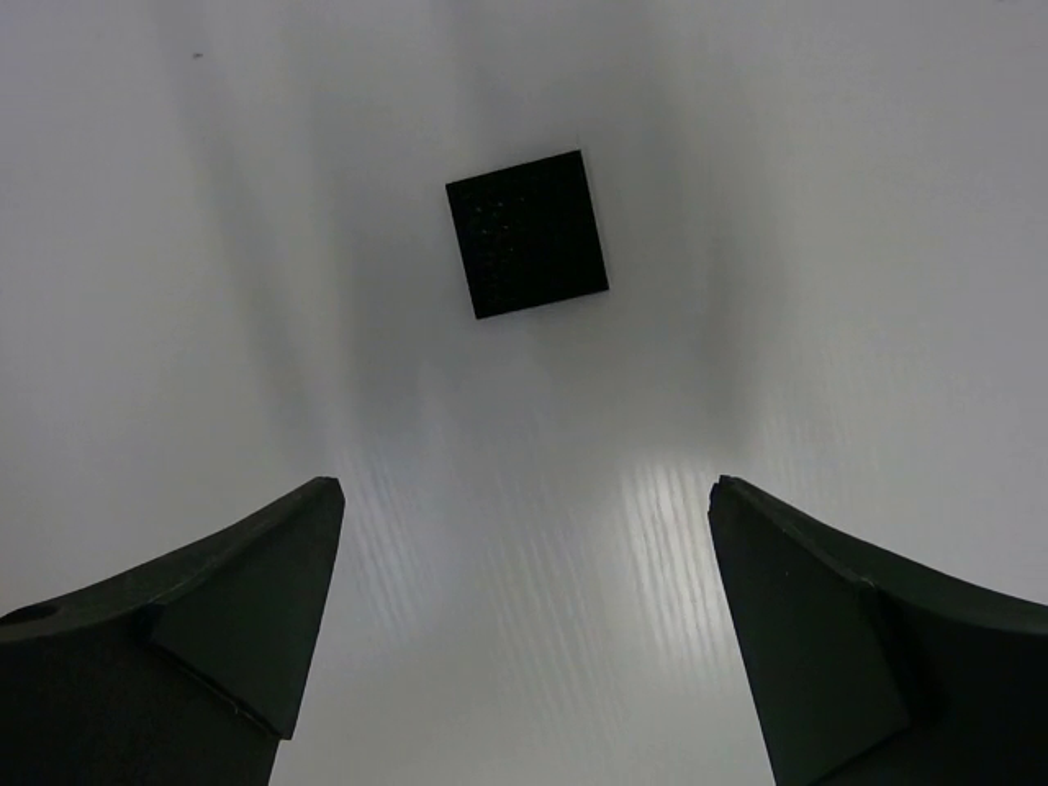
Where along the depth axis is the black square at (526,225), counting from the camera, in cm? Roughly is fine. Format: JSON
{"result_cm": 22}

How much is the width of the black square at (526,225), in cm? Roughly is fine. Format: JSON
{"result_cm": 5}

